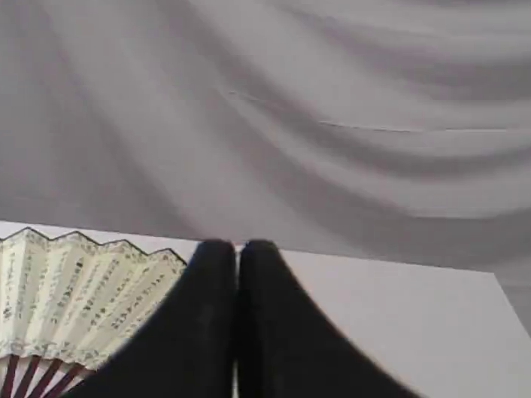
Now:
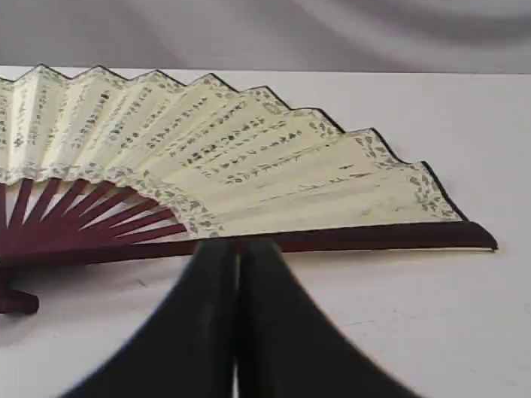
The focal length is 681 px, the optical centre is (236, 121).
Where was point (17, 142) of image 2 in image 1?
[6, 313]
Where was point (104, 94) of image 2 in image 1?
[79, 262]
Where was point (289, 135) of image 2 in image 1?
hidden
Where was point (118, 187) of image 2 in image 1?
[86, 370]
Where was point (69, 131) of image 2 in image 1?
[49, 304]
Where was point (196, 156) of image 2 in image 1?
hidden
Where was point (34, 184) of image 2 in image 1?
[19, 360]
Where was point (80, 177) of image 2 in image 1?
[57, 356]
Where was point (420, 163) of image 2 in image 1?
hidden
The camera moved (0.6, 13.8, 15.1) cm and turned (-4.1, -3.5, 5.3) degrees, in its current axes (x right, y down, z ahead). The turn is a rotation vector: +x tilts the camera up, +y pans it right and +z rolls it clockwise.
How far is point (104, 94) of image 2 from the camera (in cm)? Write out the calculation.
Match in image 1: (79, 262)
Lens distortion: small
With the camera's turn undone = (79, 262) rotated by (4.1, 3.5, -5.3) degrees = (135, 222)
Disparity in y = 222 - 94 = 128 px
Pixels from centre = 222 - 121 = 101 px
Depth = (focal length * move down - pixels from centre * move ahead) / disparity = (681 * 13.8 - 101 * 15.1) / 128 = (9397.8 - 1525.1) / 128 = 7872.7 / 128 = 61.5 cm
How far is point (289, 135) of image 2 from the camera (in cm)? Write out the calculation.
Match in image 1: hidden, so can't triangulate
Depth: about 54.9 cm
